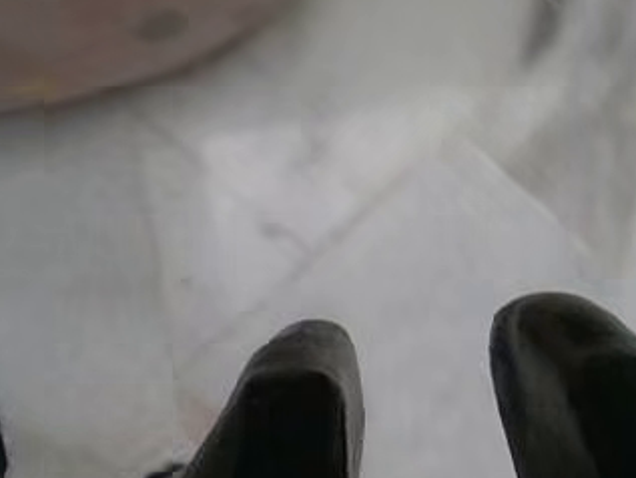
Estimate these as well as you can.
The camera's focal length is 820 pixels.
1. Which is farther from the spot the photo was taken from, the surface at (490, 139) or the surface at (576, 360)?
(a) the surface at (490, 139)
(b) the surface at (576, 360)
(a) the surface at (490, 139)
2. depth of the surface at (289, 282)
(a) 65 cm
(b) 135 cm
(a) 65 cm
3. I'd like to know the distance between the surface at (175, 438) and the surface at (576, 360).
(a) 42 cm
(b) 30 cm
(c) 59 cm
(c) 59 cm
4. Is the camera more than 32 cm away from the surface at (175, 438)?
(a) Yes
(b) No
(a) Yes
